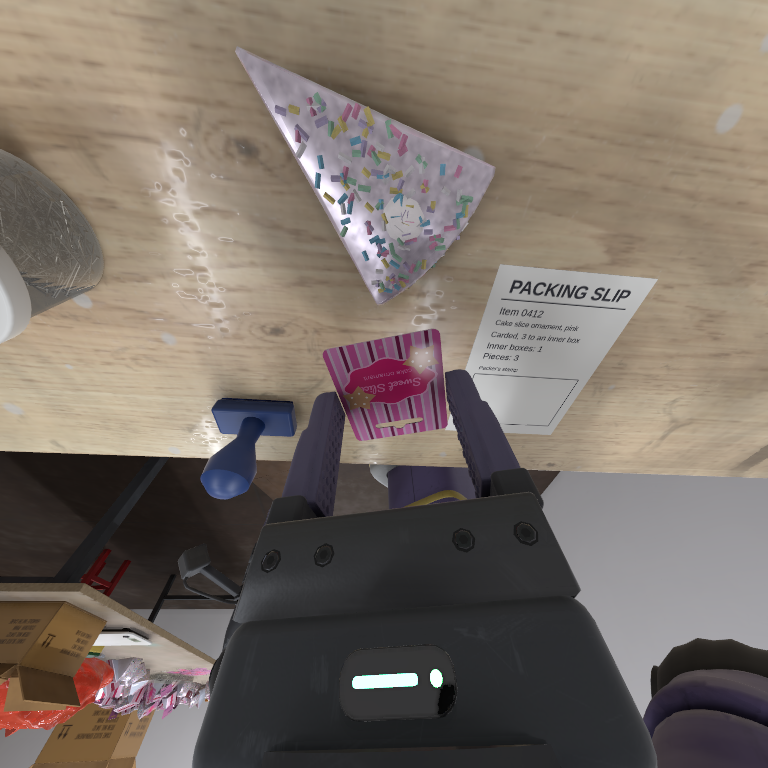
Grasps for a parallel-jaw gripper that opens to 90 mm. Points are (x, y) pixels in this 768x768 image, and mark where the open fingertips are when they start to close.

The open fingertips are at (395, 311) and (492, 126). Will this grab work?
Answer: Yes

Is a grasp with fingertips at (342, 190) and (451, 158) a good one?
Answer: No

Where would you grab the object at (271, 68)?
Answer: [[315, 230], [490, 116]]

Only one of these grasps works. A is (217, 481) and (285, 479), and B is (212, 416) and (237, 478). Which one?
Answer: B

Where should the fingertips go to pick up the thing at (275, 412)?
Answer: [[205, 453], [274, 451]]

